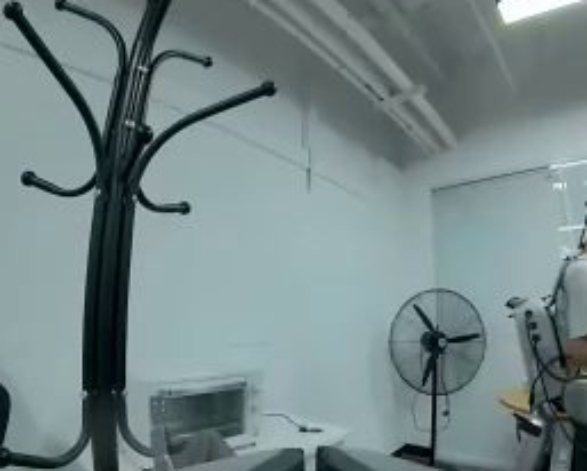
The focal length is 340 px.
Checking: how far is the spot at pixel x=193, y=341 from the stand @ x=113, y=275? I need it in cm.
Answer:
Approximately 120.5 cm.
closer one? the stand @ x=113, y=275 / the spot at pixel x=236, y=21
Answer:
The stand @ x=113, y=275.
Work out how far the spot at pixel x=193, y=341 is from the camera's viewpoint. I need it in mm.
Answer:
Approximately 1502 mm.
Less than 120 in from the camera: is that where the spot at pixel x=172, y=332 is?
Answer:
Yep.
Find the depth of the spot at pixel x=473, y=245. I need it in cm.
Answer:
Approximately 271.1 cm.
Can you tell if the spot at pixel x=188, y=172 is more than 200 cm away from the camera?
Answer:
Nope.
